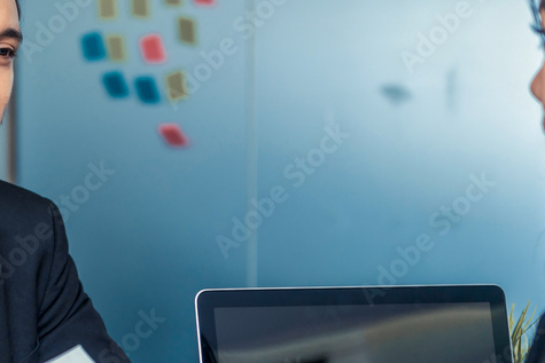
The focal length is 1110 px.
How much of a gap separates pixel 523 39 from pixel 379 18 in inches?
20.6

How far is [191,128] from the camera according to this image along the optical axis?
443 cm

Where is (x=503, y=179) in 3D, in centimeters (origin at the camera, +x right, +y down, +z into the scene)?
(77, -1, 384)

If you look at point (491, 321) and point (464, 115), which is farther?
point (464, 115)

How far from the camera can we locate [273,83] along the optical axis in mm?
4258

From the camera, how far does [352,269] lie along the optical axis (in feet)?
13.5

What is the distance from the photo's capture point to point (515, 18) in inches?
150

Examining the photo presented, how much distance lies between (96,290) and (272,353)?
338cm

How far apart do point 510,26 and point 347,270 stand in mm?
1031

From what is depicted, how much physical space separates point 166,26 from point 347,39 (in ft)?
2.61

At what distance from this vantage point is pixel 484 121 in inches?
152

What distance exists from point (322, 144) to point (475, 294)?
2623 mm

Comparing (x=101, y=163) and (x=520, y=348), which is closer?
(x=520, y=348)

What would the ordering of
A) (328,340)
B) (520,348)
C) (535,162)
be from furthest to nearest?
(535,162)
(520,348)
(328,340)

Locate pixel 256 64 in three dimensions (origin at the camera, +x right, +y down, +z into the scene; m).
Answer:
(-0.06, -0.45, 4.29)

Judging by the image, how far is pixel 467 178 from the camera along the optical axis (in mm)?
3890

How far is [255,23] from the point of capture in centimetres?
429

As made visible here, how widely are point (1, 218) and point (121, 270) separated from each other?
284cm

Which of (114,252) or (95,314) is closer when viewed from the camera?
(95,314)

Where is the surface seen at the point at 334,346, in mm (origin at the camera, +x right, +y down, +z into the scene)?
(80, 215, 1459)

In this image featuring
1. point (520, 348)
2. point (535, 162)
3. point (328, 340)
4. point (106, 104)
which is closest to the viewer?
point (328, 340)

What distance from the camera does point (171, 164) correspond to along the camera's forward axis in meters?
4.49

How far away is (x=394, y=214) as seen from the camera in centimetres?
402
